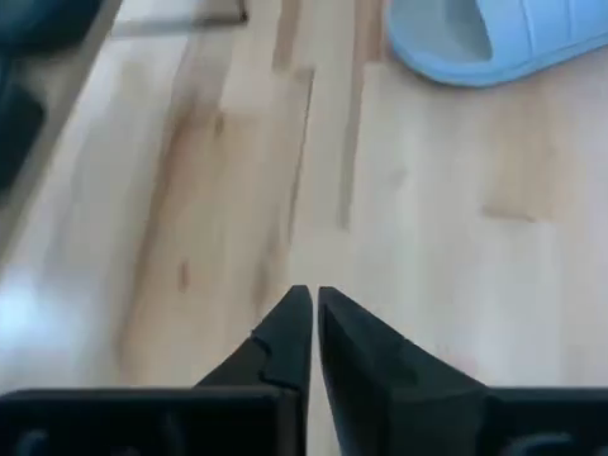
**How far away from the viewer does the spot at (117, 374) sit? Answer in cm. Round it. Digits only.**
30

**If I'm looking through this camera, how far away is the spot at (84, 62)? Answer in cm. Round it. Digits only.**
22

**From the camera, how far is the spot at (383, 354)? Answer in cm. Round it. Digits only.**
7

